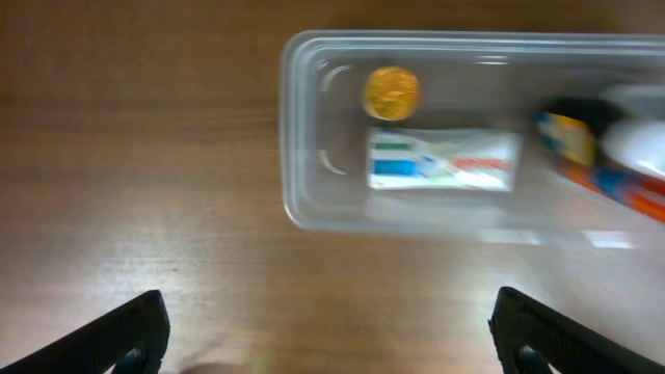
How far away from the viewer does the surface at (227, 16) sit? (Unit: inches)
12
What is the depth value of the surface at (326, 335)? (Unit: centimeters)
40
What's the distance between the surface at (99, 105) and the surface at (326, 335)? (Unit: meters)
0.35
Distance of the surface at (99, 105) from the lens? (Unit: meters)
0.34
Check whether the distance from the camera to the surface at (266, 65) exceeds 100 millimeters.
Yes
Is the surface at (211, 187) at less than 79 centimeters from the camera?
Yes
